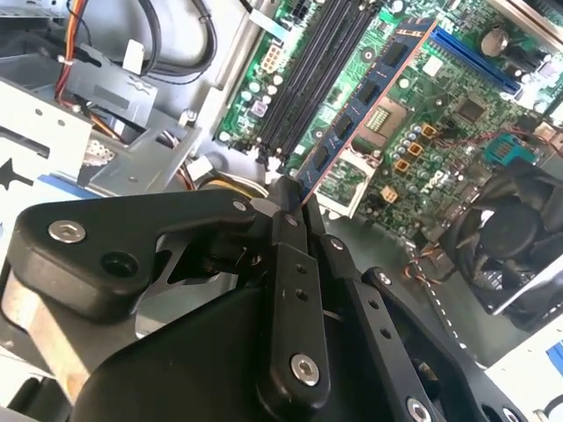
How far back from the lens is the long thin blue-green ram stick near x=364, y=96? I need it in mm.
140 mm

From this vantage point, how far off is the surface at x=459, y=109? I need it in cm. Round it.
30 cm

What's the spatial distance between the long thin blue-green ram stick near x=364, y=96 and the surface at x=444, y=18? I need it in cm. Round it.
19 cm

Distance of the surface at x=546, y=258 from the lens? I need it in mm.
212 mm

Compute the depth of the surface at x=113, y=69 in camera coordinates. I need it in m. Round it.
0.24 m

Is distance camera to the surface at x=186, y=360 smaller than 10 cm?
yes

